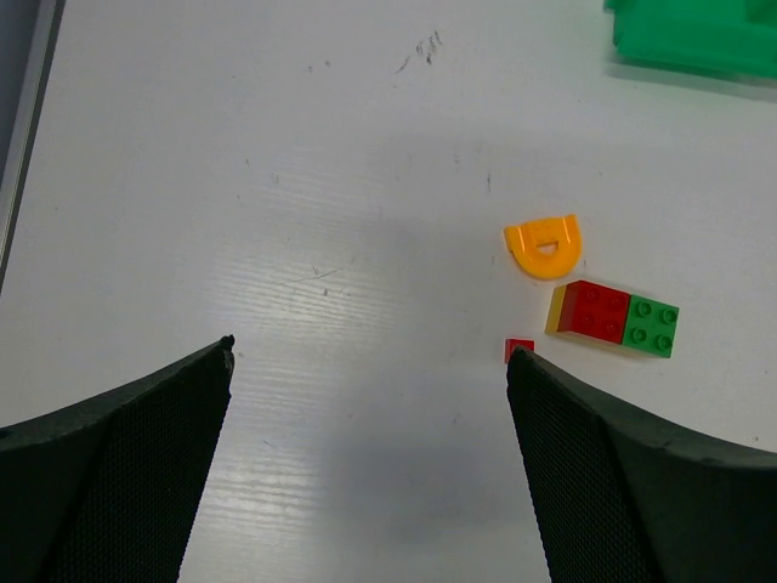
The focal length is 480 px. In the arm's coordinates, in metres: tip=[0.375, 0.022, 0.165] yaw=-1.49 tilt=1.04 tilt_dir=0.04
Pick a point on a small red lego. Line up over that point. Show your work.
Small red lego: pixel (595, 310)
Spot straight below the gripper: (361, 361)
Offset right in the picture: about 0.138 m
Offset up in the picture: about 0.031 m
Picture right, in the arm's axes = (cos(yaw), sin(yaw)) = (cos(-1.49), sin(-1.49)) = (0.081, -0.997)
Picture up, in the arm's axes = (-sin(yaw), cos(yaw)) = (0.997, 0.081)
Move = offset right * picture right + offset up * picture up = 0.138 * (0.081, -0.997) + 0.031 * (0.997, 0.081) = (0.042, -0.135) m
Goal = tip + move = (0.375, 0.022) + (0.042, -0.135) = (0.417, -0.113) m
Distance to move = sqrt(0.042^2 + (-0.135)^2) = 0.141 m
Lined up before the move (within 0.02 m)? 0.141 >= 0.02, so no
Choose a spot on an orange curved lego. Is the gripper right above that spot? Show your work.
Orange curved lego: pixel (556, 231)
Spot straight below the gripper: (361, 361)
Offset right in the picture: about 0.128 m
Offset up in the picture: about 0.087 m
Picture right, in the arm's axes = (cos(yaw), sin(yaw)) = (cos(-1.49), sin(-1.49)) = (0.081, -0.997)
Picture up, in the arm's axes = (-sin(yaw), cos(yaw)) = (0.997, 0.081)
Move = offset right * picture right + offset up * picture up = 0.128 * (0.081, -0.997) + 0.087 * (0.997, 0.081) = (0.097, -0.121) m
Goal = tip + move = (0.375, 0.022) + (0.097, -0.121) = (0.472, -0.099) m
Distance to move = sqrt(0.097^2 + (-0.121)^2) = 0.155 m
Lined up (within 0.02 m)? 0.155 >= 0.02, so no
